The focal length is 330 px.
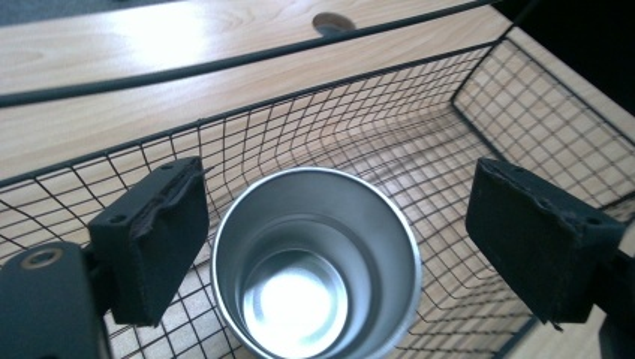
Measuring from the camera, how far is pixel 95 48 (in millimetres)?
265

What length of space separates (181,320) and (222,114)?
113mm

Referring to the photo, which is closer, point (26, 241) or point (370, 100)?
point (26, 241)

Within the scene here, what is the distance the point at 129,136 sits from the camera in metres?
0.232

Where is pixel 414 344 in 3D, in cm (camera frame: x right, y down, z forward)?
(5.7, 9.8, 19.3)

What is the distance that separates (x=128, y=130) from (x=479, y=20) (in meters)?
0.426

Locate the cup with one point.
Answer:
(315, 262)

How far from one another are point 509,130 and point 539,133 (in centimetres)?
3.5

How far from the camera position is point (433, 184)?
0.256 meters

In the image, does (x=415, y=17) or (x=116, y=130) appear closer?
(x=415, y=17)

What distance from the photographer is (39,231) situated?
0.188m

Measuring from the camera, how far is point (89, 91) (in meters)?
0.095

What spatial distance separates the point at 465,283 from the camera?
219 millimetres

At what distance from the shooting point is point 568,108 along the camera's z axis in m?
0.352

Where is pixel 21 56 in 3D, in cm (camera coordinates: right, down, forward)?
(-22.5, -9.4, 24.6)

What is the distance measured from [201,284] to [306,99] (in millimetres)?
172

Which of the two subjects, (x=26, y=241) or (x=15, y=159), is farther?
(x=15, y=159)

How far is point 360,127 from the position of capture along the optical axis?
10.75 inches
